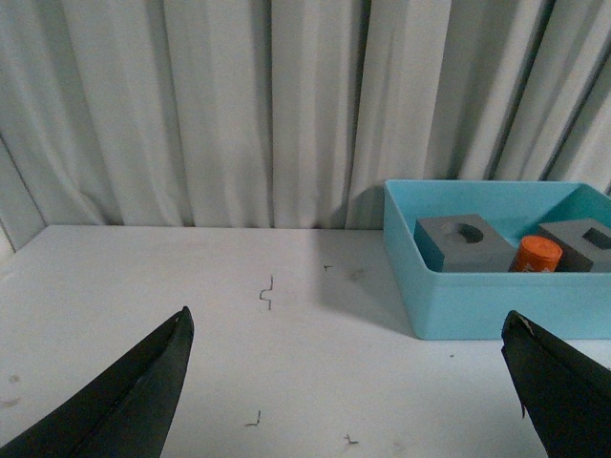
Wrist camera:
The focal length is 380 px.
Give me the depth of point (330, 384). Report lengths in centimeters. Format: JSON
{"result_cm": 39.3}
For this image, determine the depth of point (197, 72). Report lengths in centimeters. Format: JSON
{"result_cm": 50.0}
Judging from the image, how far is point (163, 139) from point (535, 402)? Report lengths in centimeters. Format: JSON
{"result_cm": 57.5}
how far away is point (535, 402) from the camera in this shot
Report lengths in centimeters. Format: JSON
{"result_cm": 8.7}
